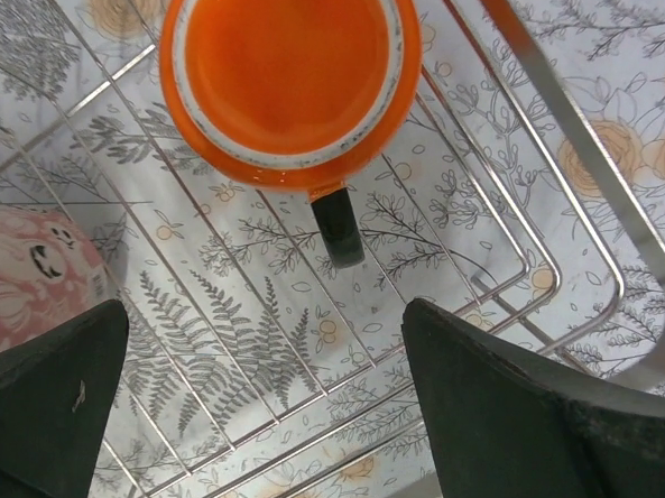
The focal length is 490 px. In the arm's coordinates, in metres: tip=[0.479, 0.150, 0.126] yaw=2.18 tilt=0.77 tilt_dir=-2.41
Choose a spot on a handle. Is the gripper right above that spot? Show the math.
Handle: pixel (333, 211)
Spot straight below the gripper: (293, 260)
Offset right in the picture: about 0.021 m
Offset up in the picture: about 0.029 m
Picture right, in the arm's axes = (cos(yaw), sin(yaw)) = (cos(2.18), sin(2.18)) = (-0.572, 0.820)
Picture up, in the arm's axes = (-sin(yaw), cos(yaw)) = (-0.820, -0.572)
Move = offset right * picture right + offset up * picture up = 0.021 * (-0.572, 0.820) + 0.029 * (-0.820, -0.572) = (-0.036, 0.001) m
Target = tip + move = (0.479, 0.150) + (-0.036, 0.001) = (0.443, 0.151) m
Length of the move = sqrt((-0.036)^2 + 0.001^2) = 0.036 m
Lined up (within 0.02 m)? 0.036 >= 0.02, so no
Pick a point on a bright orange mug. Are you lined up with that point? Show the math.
Bright orange mug: pixel (291, 49)
Spot straight below the gripper: (293, 260)
Offset right in the picture: about 0.007 m
Offset up in the picture: about 0.079 m
Picture right, in the arm's axes = (cos(yaw), sin(yaw)) = (cos(2.18), sin(2.18)) = (-0.572, 0.820)
Picture up, in the arm's axes = (-sin(yaw), cos(yaw)) = (-0.820, -0.572)
Move = offset right * picture right + offset up * picture up = 0.007 * (-0.572, 0.820) + 0.079 * (-0.820, -0.572) = (-0.069, -0.039) m
Target = tip + move = (0.479, 0.150) + (-0.069, -0.039) = (0.410, 0.111) m
Length of the move = sqrt((-0.069)^2 + (-0.039)^2) = 0.079 m
Lined up (within 0.02 m)? 0.079 >= 0.02, so no
